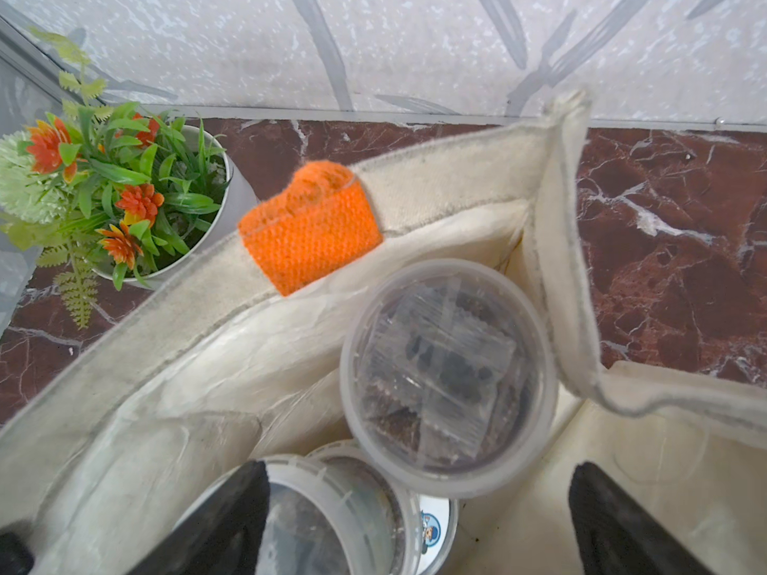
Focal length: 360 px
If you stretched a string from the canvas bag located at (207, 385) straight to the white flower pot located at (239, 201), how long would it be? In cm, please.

I'd say 18.2cm.

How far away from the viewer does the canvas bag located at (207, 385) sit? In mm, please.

The canvas bag located at (207, 385) sits about 142mm away.

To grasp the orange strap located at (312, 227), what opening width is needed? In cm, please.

3.8cm or so.

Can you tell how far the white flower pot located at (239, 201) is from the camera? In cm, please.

Somewhere near 28.5cm.

